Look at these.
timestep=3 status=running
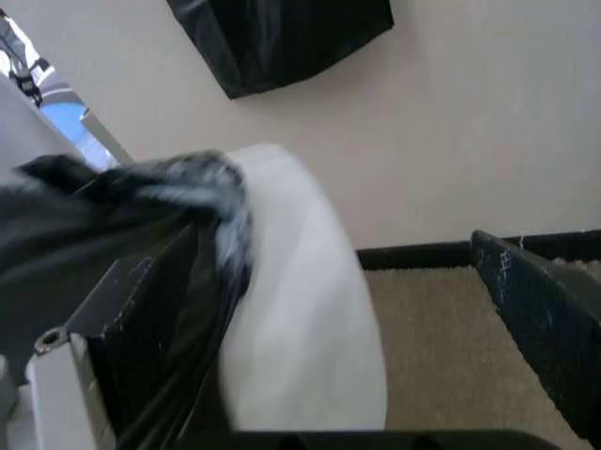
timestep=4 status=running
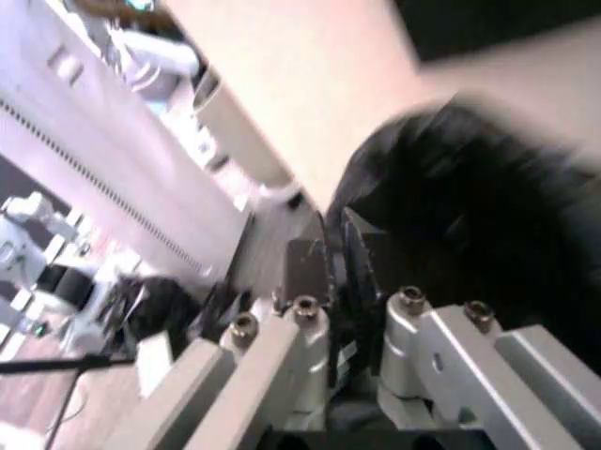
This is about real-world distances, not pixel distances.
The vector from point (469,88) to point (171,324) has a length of one hundred twenty-three centimetres.
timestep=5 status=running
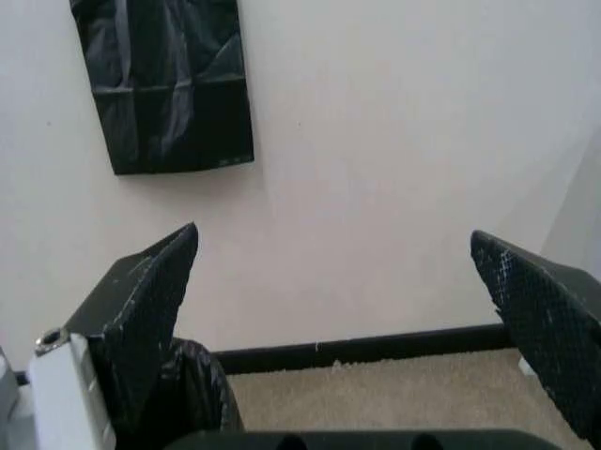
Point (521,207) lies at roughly sixty-three centimetres from the camera.
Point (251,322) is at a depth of seventy-three centimetres.
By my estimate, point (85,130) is sixty-one centimetres from the camera.
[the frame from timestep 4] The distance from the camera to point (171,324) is one hundred twenty-eight centimetres.
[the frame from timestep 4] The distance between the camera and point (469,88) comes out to forty-seven centimetres.
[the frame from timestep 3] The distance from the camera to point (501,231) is fifty-two centimetres.
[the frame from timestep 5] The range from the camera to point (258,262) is sixty-nine centimetres.
